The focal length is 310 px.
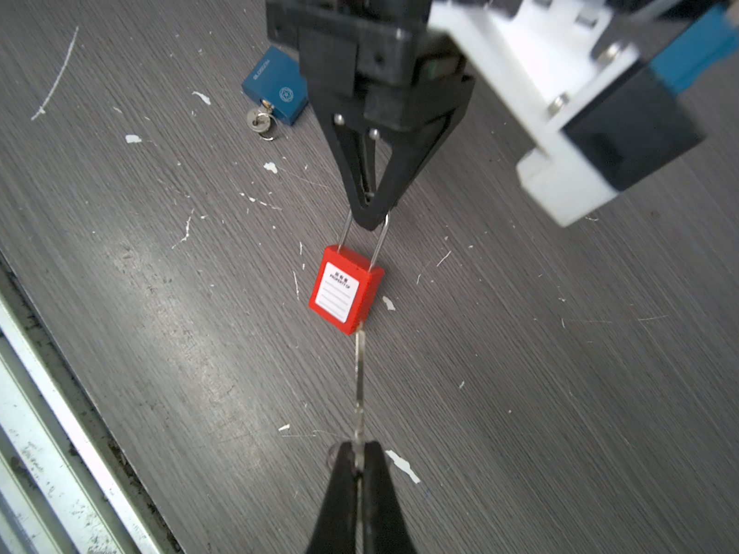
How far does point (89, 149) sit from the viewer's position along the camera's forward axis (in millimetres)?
229

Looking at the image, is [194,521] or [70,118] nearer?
[194,521]

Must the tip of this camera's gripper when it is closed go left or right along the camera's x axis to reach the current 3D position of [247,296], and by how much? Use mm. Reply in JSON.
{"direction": "left", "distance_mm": 87}

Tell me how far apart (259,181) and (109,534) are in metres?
0.251

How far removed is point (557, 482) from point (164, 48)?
1.460ft

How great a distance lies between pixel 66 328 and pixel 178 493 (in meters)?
0.135

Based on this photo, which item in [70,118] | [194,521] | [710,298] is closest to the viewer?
[194,521]

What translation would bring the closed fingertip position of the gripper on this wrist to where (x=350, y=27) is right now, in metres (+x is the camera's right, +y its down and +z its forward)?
(-0.002, -0.126, 0.007)

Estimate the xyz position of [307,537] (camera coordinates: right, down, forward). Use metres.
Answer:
(-0.044, 0.172, 0.217)

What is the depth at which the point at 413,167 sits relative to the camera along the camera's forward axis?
0.519 ft

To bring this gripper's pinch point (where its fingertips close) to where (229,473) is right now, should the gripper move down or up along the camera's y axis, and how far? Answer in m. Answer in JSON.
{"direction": "down", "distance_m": 0.079}

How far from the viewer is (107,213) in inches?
8.89

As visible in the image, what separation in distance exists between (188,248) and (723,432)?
1.485 feet

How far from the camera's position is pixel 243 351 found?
0.742ft

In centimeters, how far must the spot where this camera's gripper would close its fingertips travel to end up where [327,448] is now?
15.0

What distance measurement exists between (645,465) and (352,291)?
27.1 centimetres

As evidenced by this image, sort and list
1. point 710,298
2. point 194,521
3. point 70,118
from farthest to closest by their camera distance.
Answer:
point 710,298, point 70,118, point 194,521

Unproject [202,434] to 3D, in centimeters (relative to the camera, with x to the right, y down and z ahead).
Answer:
(-11.9, 10.5, 21.7)

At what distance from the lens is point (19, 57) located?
23.1 cm

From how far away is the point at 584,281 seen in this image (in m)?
0.267

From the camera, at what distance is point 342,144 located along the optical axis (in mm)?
166

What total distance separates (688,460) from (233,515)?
35.7 centimetres

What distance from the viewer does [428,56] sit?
11.1 centimetres

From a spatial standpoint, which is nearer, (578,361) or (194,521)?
(194,521)

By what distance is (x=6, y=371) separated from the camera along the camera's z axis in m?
0.204

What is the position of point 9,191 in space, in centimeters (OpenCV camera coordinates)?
(-26.4, -5.9, 21.9)
